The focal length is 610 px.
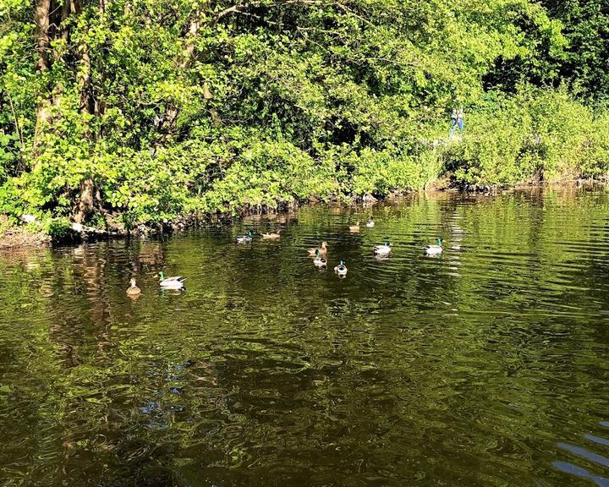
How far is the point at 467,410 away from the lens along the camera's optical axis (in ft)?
27.6

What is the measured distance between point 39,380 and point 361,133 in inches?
1203

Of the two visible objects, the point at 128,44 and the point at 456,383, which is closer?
the point at 456,383

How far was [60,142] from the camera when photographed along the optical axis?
2167 centimetres

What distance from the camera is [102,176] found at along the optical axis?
22812 millimetres

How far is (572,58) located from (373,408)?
74.7 m

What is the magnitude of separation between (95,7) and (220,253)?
36.7 ft

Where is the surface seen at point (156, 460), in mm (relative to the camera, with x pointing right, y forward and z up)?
(-1765, 7258, -2594)

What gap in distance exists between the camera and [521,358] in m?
10.4

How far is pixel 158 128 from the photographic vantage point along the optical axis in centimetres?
2809

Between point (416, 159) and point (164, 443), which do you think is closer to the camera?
point (164, 443)

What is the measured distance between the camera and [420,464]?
7.05 metres

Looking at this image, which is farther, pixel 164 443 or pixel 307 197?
pixel 307 197

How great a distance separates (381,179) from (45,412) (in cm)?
2890

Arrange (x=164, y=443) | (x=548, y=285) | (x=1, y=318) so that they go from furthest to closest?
(x=548, y=285), (x=1, y=318), (x=164, y=443)

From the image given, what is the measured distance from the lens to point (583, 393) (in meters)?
8.93

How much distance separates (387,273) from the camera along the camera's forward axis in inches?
696

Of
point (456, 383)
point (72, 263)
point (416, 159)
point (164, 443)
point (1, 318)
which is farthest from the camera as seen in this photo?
point (416, 159)

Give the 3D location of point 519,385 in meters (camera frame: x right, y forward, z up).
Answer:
(3.28, 9.26, -2.16)

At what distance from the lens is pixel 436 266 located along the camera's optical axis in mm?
18656

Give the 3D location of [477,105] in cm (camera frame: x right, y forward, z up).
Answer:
(1610, 5650, 1287)

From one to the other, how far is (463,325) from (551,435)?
15.4 ft

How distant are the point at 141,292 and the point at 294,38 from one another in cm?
2481
